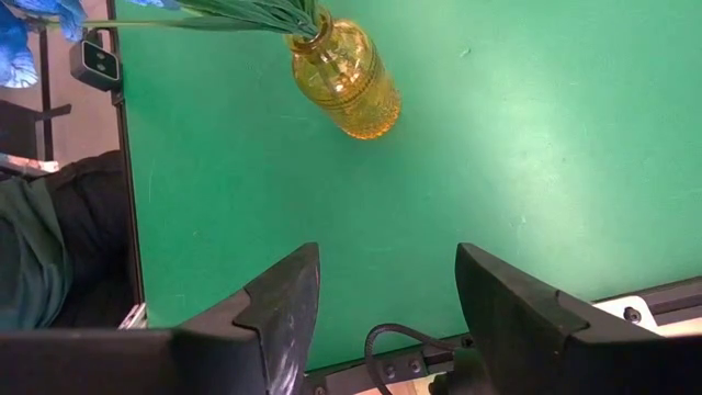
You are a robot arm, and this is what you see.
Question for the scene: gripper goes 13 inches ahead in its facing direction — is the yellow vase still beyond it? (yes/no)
No

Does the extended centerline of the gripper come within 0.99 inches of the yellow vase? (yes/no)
No

